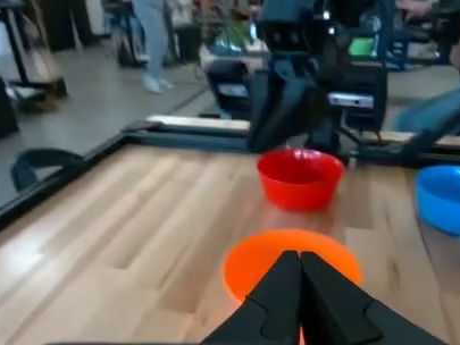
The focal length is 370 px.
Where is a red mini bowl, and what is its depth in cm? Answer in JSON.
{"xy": [302, 171], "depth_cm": 55.2}
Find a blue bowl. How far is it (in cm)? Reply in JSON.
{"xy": [456, 186], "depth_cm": 50.3}
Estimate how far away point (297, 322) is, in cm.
6.5
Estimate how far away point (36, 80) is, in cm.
379.7
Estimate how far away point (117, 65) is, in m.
5.40
